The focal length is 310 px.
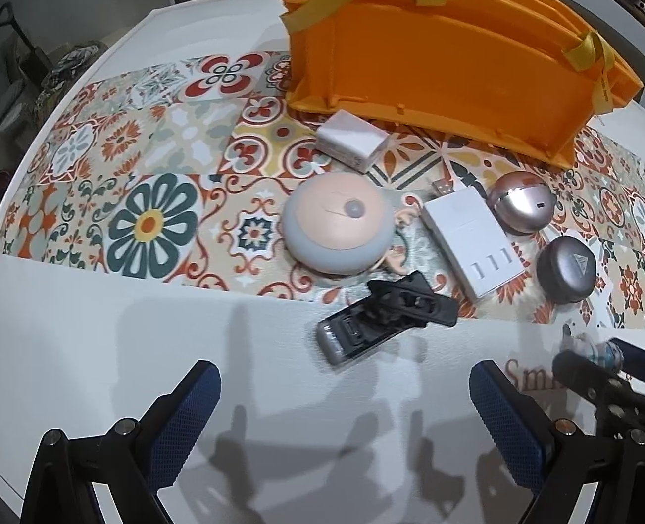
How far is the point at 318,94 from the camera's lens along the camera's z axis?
0.772 feet

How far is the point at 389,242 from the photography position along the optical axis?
0.18m

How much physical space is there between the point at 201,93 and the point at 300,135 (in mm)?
138

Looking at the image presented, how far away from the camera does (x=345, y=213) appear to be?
17.6 cm

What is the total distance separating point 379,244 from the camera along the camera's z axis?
178mm

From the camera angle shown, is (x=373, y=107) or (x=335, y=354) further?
(x=373, y=107)

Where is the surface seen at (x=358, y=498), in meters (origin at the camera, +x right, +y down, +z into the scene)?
(0.019, 0.145, 0.145)

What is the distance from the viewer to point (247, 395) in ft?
0.56

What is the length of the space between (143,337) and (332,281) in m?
0.14

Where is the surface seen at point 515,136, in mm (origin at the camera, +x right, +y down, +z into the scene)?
(179, -122, 228)

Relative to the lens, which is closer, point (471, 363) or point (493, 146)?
point (471, 363)

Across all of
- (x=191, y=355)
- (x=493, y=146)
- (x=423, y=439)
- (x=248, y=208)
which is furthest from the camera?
(x=493, y=146)

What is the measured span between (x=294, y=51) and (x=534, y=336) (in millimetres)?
299

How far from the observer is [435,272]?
0.20m

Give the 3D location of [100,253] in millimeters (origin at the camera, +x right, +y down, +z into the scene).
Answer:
(-187, -10, 206)

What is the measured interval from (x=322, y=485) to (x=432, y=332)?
0.395ft

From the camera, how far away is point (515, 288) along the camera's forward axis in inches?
7.57

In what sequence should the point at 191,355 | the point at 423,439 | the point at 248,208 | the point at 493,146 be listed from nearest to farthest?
the point at 423,439, the point at 191,355, the point at 248,208, the point at 493,146

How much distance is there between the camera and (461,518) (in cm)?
13.4

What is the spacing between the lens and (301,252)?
0.18 metres

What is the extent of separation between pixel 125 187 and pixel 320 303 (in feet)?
0.68

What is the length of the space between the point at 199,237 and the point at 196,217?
1.7cm

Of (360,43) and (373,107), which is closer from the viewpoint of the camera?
(360,43)
